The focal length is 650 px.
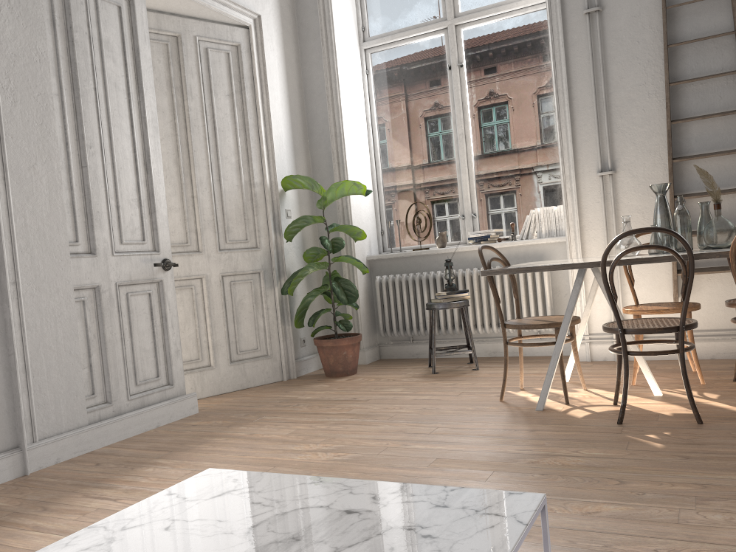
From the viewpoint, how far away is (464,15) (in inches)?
221

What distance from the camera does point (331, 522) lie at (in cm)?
123

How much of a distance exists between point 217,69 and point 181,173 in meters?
0.89

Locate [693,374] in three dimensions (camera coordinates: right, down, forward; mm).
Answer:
(2016, 610, 4039)

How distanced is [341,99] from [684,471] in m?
4.20

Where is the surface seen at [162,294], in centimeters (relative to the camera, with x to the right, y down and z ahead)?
(-131, 12, 417)

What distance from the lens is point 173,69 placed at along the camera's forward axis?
15.7ft

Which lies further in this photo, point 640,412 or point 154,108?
point 154,108

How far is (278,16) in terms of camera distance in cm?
556

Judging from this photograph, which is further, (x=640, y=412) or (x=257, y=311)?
(x=257, y=311)

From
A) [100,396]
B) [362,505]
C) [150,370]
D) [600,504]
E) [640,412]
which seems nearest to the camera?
[362,505]

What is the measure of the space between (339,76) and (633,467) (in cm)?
421

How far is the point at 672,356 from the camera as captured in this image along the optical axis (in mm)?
4569

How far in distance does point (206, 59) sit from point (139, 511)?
4216 mm

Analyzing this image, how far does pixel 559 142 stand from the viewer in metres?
4.84

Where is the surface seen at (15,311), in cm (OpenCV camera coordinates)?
(-174, 18, 325)

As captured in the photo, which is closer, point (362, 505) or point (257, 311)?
point (362, 505)

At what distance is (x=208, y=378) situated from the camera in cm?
483

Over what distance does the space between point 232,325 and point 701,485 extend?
3.52 m

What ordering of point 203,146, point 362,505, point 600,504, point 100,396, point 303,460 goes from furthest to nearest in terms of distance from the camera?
1. point 203,146
2. point 100,396
3. point 303,460
4. point 600,504
5. point 362,505

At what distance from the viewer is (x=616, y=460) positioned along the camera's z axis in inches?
102

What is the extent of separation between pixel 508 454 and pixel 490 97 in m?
3.62

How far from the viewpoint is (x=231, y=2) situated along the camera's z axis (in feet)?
16.2
